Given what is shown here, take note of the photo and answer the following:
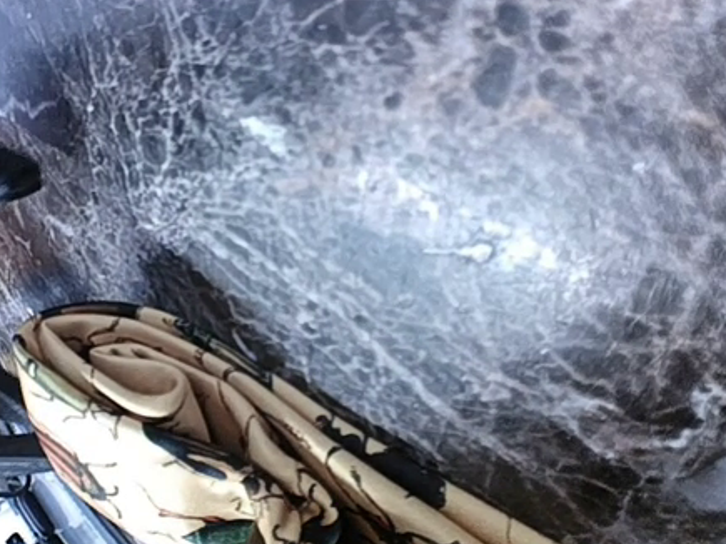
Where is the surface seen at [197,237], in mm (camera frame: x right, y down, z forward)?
(-27, -6, 91)

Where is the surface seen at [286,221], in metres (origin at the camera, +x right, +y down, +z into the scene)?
(-0.010, -0.007, 0.075)

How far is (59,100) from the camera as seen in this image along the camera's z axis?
0.352 ft

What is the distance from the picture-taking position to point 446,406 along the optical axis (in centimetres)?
7.0

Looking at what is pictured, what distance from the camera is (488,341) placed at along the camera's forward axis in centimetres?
6.2

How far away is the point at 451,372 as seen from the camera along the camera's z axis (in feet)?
0.220

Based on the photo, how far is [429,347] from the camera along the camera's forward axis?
0.068 metres

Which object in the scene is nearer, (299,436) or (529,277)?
(529,277)

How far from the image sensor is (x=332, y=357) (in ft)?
0.265

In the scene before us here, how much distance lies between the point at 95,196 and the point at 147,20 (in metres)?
0.049

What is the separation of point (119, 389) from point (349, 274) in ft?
0.162

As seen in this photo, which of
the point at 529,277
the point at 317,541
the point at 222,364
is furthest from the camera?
the point at 222,364

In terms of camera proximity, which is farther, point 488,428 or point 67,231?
point 67,231

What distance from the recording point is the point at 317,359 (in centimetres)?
8.3

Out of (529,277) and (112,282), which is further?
(112,282)

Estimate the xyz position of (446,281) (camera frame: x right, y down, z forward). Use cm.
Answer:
(0.9, 0.1, 6.2)

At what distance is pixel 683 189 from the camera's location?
42 millimetres

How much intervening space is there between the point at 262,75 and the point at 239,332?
46 mm

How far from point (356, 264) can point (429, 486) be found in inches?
1.26

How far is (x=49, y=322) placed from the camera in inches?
4.00

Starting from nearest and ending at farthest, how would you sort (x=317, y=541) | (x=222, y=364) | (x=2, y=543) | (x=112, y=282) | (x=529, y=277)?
(x=529, y=277) → (x=317, y=541) → (x=222, y=364) → (x=112, y=282) → (x=2, y=543)

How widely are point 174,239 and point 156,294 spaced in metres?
0.020
